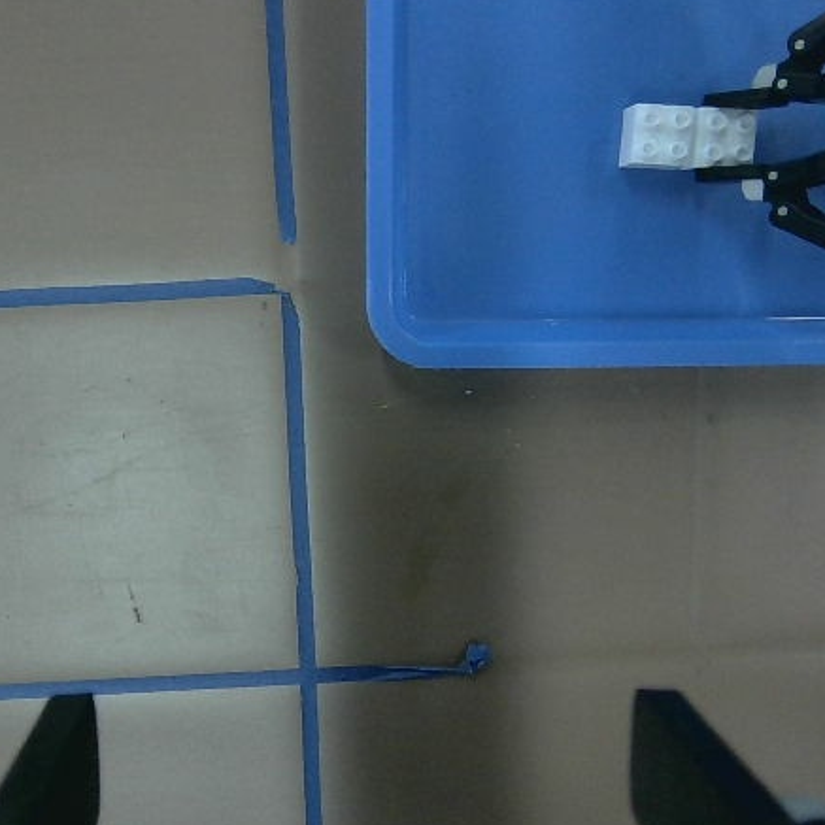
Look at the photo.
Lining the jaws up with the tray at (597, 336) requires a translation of 15.0 centimetres right and 4.8 centimetres up.
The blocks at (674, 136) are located 41.7 centimetres from the end effector's fingertips.
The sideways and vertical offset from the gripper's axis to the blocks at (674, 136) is 18.8 centimetres right and 15.7 centimetres up.
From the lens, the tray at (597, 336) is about 48.9 centimetres away.
